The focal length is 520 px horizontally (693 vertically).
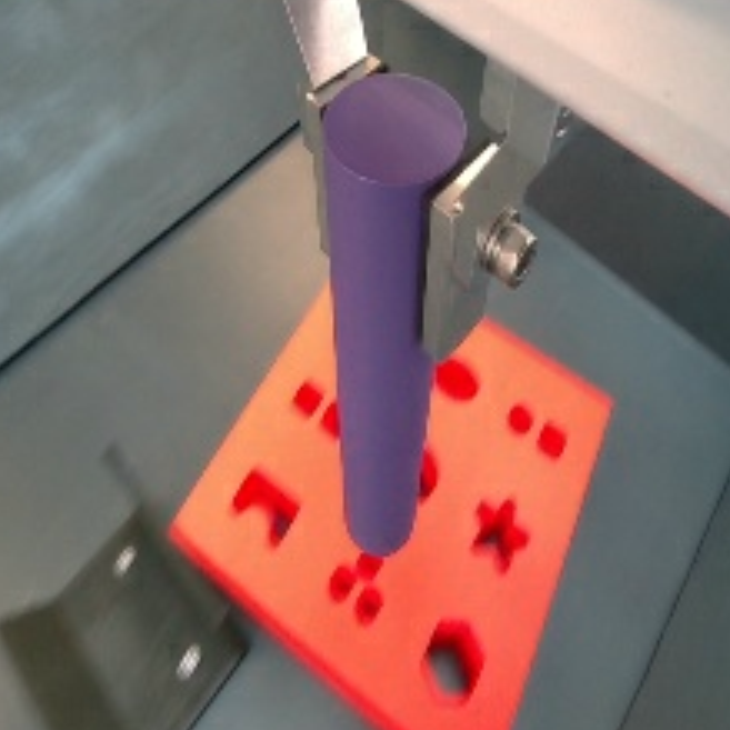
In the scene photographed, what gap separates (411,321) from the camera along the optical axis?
14.3 centimetres

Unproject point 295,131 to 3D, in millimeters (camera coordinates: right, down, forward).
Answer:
(-78, -195, 582)

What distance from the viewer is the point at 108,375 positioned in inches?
17.65

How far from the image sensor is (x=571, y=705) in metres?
0.344

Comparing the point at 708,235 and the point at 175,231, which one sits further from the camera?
the point at 175,231

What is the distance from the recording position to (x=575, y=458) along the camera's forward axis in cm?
36.6

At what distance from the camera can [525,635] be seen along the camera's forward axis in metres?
0.315

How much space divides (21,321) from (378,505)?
0.395 metres

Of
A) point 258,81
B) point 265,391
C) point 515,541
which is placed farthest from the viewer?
point 258,81

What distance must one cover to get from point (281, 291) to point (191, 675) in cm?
25.5

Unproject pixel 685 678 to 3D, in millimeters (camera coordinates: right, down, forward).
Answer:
(208, 153, 329)

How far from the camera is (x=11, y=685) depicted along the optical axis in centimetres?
34.6

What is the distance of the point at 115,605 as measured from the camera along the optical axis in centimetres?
36.1

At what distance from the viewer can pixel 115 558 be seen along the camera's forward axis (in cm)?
37.5

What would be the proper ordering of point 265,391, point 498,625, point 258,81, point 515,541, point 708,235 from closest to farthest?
point 498,625 < point 515,541 < point 265,391 < point 708,235 < point 258,81

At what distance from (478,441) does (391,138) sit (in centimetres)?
27.5

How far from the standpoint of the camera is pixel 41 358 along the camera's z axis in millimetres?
454

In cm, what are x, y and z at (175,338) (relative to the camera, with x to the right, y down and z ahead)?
(-16.9, -1.8, 46.5)

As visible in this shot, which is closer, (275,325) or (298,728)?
(298,728)

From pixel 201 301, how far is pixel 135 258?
0.079 metres

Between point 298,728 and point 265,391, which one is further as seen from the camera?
point 265,391

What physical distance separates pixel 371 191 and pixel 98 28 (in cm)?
48.7

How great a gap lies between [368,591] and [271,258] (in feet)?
0.893
